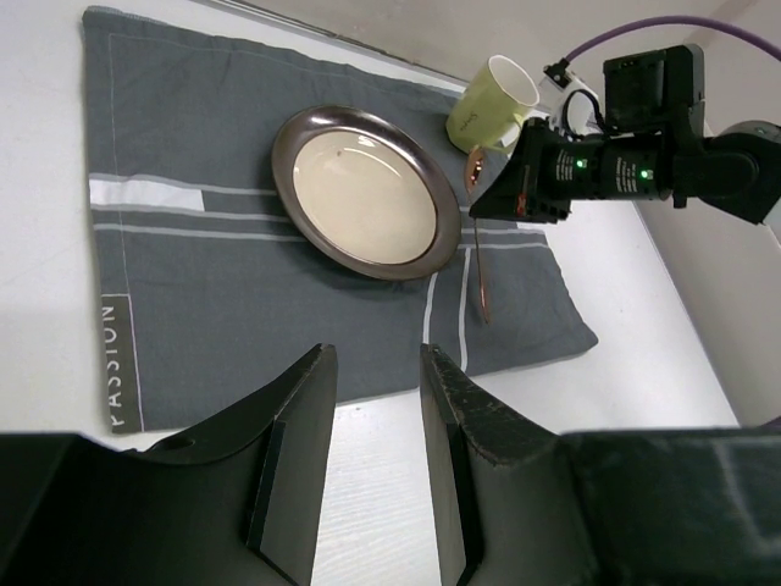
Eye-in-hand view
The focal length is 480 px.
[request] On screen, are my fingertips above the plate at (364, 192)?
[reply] No.
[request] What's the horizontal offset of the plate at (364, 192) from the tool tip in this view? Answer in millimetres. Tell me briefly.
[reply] 26 mm to the left.
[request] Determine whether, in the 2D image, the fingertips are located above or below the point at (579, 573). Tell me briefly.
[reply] The fingertips appear above the point at (579, 573) in the 2D image.
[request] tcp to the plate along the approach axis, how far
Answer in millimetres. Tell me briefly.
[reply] Around 341 mm forward.
